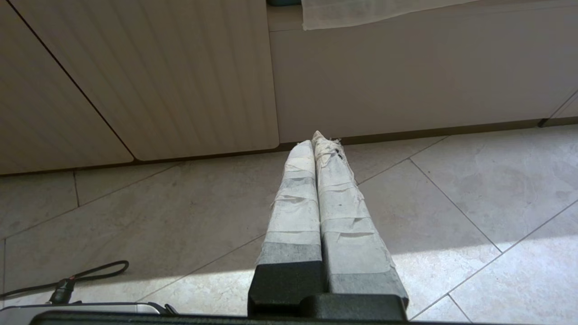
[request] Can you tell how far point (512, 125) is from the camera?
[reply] 36.2 in
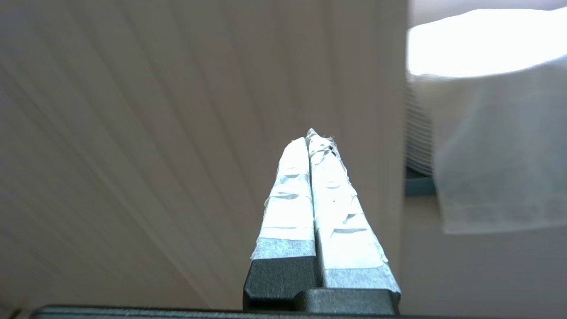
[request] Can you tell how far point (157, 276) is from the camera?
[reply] 27.3 in
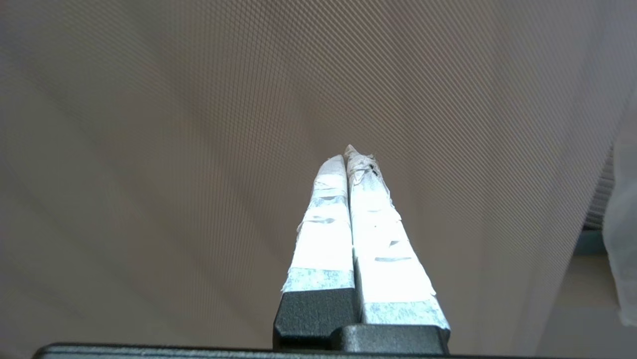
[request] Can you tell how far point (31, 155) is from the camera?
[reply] 12.4 in
